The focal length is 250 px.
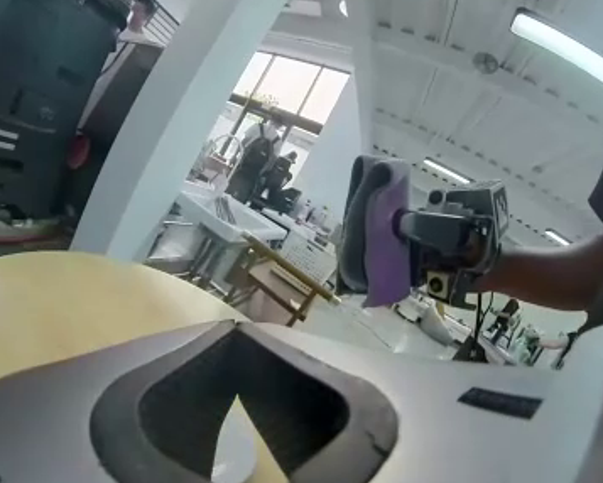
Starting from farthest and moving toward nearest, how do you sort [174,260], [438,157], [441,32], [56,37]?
[438,157]
[441,32]
[174,260]
[56,37]

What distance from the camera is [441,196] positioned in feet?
1.01

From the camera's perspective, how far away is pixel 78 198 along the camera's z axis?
859 millimetres

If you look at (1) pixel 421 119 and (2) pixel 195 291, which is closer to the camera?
(2) pixel 195 291

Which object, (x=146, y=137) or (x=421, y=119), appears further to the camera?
(x=421, y=119)

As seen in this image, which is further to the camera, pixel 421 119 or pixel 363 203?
pixel 421 119

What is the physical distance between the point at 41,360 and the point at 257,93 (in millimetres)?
5816

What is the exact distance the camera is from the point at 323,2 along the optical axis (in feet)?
11.02

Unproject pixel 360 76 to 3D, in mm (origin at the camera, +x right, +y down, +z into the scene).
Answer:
(751, -1819, 2554)

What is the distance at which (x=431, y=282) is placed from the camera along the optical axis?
29.4cm

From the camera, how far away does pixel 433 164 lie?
13.070ft

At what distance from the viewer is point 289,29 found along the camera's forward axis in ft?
13.32

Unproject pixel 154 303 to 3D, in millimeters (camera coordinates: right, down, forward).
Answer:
(-242, 114, 387)

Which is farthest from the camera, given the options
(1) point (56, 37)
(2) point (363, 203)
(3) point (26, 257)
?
(1) point (56, 37)

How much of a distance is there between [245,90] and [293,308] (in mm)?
5521

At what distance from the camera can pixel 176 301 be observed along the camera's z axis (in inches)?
17.20

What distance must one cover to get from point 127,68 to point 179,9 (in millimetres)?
4944

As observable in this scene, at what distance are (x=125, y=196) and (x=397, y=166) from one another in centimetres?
79.8

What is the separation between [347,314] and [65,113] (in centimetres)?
358.9

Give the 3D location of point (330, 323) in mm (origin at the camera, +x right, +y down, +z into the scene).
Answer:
(340, 937, 2983)

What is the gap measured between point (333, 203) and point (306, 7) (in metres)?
3.84

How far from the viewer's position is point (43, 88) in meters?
0.43

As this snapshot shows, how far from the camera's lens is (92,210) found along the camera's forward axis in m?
0.72
